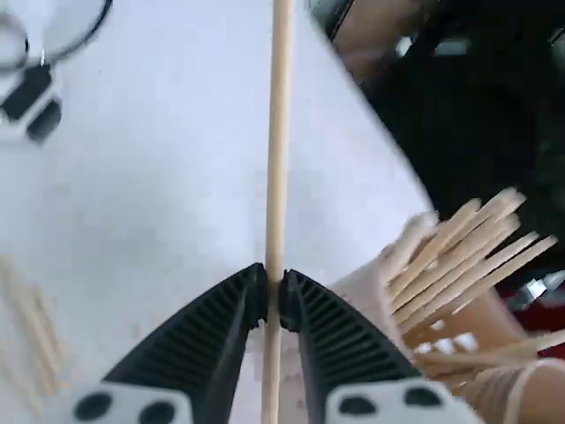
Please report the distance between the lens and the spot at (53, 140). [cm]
approximately 29.1 centimetres

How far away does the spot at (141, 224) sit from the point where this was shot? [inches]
approximately 11.4 inches

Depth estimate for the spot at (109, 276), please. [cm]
approximately 26.9 centimetres

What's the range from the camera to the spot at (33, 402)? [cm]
approximately 23.2 centimetres

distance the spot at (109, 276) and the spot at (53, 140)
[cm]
approximately 11.0 centimetres

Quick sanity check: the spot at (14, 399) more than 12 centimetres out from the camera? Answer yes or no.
yes

